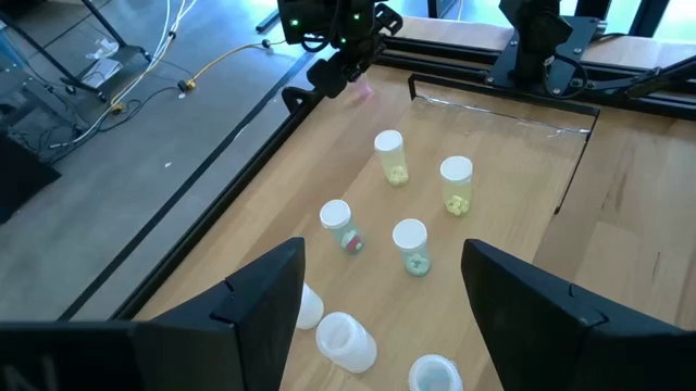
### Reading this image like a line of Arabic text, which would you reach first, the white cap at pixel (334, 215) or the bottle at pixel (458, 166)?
The bottle

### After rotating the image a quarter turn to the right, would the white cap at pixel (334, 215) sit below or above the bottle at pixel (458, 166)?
Above

